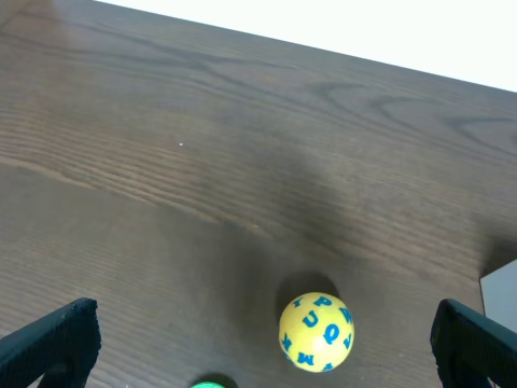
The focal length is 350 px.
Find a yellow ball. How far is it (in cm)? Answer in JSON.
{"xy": [317, 323], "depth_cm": 28.1}
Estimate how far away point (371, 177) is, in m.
0.441
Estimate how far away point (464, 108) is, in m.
0.512
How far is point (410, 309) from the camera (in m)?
0.357
